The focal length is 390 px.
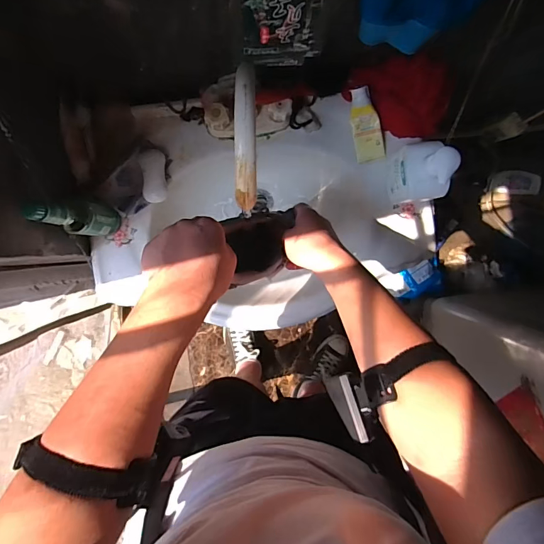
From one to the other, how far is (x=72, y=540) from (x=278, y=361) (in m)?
1.154

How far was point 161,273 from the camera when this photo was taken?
381 mm

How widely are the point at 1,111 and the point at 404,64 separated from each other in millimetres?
548

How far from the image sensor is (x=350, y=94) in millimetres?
615

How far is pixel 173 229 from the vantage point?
41.2 cm

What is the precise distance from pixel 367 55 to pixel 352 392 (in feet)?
1.634

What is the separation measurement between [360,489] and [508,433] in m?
0.215

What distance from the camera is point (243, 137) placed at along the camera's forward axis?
1.324ft

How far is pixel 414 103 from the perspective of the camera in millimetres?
608

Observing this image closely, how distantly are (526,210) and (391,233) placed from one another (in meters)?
0.861

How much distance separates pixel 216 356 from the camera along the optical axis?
1390mm

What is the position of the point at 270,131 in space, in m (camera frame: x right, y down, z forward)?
(-0.002, -0.236, 0.640)

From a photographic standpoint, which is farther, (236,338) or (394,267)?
(236,338)

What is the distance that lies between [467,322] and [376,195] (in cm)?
66.4

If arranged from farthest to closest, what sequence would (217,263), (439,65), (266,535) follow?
1. (439,65)
2. (217,263)
3. (266,535)

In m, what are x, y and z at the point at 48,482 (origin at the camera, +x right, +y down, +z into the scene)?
(-0.163, 0.152, 0.299)

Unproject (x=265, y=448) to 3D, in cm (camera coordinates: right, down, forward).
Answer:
(-0.8, 21.7, 50.6)

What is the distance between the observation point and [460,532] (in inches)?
12.34

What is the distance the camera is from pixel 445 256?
1350 mm

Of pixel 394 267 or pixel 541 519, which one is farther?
pixel 394 267

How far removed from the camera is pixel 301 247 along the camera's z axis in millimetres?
489

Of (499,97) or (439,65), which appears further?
(499,97)

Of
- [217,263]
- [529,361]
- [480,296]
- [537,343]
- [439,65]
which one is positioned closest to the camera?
[217,263]
